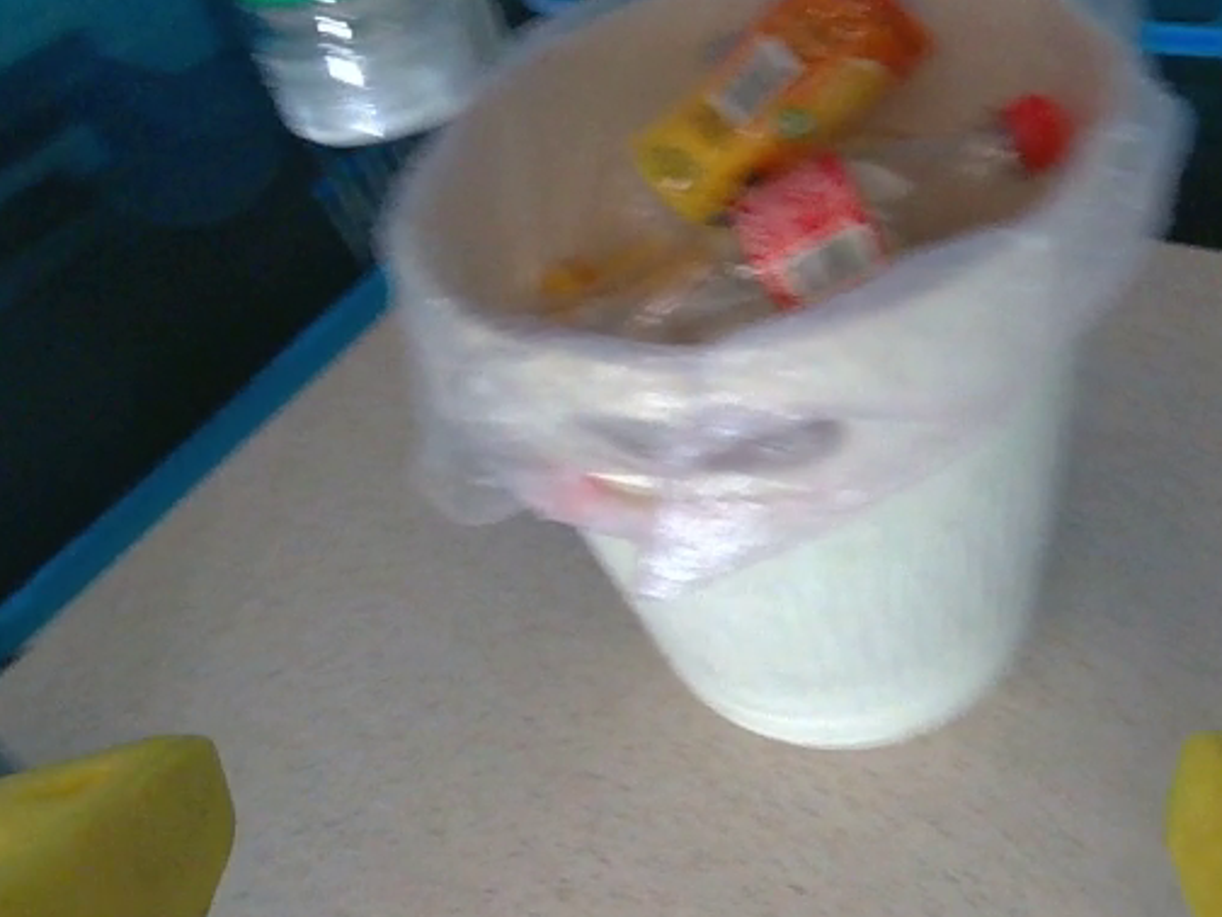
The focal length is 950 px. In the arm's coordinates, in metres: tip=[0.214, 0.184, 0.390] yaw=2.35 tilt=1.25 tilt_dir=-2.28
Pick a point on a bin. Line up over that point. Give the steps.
Bin: pixel (813, 491)
Where the gripper would land: below the image
Gap right in the image ~ 0.008 m
Gap up in the image ~ 0.143 m
Image right, in the arm's axes = (cos(yaw), sin(yaw)) = (cos(2.35), sin(2.35)) = (-0.703, 0.711)
Image up, in the arm's axes = (-sin(yaw), cos(yaw)) = (-0.711, -0.703)
Move = gap right * image right + gap up * image up = 0.008 * (-0.703, 0.711) + 0.143 * (-0.711, -0.703) = (-0.107, -0.095) m
New position = tip + move = (0.214, 0.184) + (-0.107, -0.095) = (0.107, 0.089) m
Distance to move = sqrt((-0.107)**2 + (-0.095)**2) = 0.143 m
Already lined up (within 0.02 m)? 0.143 >= 0.02, so no
